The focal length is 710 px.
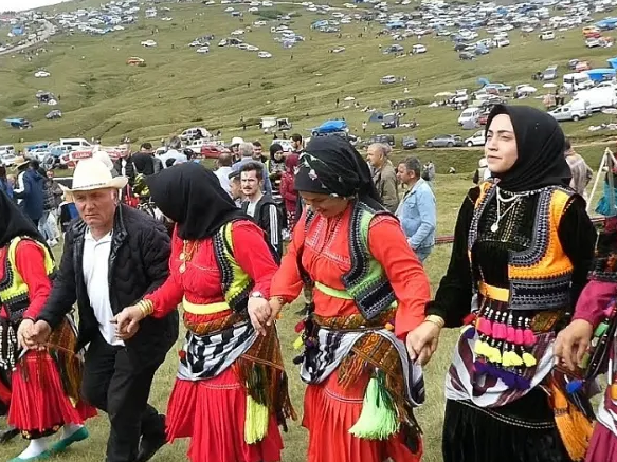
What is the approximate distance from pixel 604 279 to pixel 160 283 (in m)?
2.38

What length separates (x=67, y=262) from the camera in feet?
13.9

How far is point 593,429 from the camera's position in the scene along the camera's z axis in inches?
116

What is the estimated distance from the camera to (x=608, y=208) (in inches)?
299

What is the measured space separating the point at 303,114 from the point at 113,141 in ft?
44.4

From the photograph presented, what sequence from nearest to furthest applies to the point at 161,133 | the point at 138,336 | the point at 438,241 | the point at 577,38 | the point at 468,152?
1. the point at 138,336
2. the point at 438,241
3. the point at 468,152
4. the point at 161,133
5. the point at 577,38

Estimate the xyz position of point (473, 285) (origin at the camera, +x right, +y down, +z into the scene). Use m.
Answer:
(0.70, 0.24, 3.16)

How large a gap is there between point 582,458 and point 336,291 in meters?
1.22

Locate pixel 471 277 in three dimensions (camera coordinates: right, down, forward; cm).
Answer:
(69, 20, 316)

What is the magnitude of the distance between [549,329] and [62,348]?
322 centimetres

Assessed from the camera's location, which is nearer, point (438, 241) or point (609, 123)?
point (438, 241)

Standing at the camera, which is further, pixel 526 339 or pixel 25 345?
pixel 25 345

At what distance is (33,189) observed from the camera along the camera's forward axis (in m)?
12.2

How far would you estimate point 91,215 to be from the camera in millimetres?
4061

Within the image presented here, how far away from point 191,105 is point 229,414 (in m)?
61.6

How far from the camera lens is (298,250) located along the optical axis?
11.8 feet

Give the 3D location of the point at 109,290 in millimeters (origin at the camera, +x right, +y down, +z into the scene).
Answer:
(-1172, 350, 4108)

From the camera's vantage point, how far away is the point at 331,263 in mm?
3406

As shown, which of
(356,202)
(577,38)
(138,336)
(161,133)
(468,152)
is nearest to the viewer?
(356,202)

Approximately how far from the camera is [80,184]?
3938 mm

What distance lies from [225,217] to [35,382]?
200cm

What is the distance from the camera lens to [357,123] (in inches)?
1718

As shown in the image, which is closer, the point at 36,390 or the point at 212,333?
the point at 212,333
